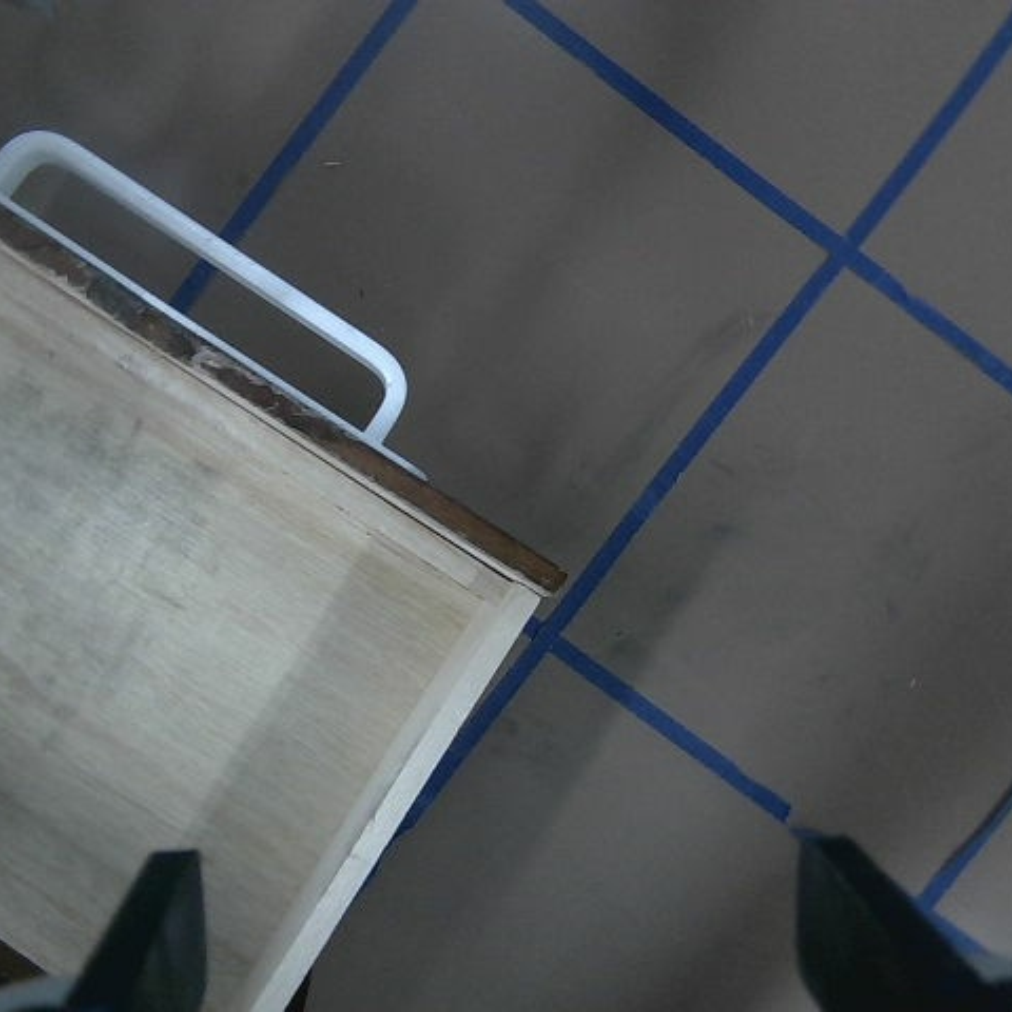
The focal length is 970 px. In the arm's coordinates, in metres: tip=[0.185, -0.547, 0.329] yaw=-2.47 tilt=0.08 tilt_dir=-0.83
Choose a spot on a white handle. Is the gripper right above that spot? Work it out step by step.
White handle: at (34, 148)
Where the gripper would land: (462, 670)
Gap right in the image ≈ -0.146 m
Gap up in the image ≈ 0.185 m
Image right, in the arm's axes = (cos(yaw), sin(yaw)) = (cos(-2.47), sin(-2.47)) = (-0.783, -0.622)
Image up, in the arm's axes = (-sin(yaw), cos(yaw)) = (0.622, -0.783)
Move = gap right × image right + gap up × image up = -0.146 × (-0.783, -0.622) + 0.185 × (0.622, -0.783) = (0.229, -0.054) m
Goal = tip + move = (0.185, -0.547) + (0.229, -0.054) = (0.414, -0.601) m
Length of the move = √(0.229² + (-0.054)²) = 0.235 m
Lined up (within 0.02 m)? 0.235 ≥ 0.02, so no
